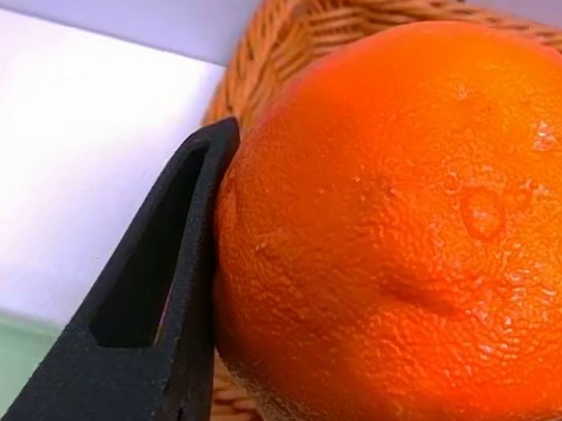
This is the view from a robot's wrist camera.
Query: I want the one farther from the camera, the spot at pixel 104,133 or the spot at pixel 443,420. Tell me briefly.
Result: Probably the spot at pixel 104,133.
Query: What's the distance between the spot at pixel 259,233 and the spot at pixel 104,133 (metres)? Tell me briefly.
Result: Straight line: 0.279 meters.
Query: From this vantage point, how far off is the spot at pixel 259,233 (metres)? Tell me briefly.
Result: About 0.088 meters from the camera.
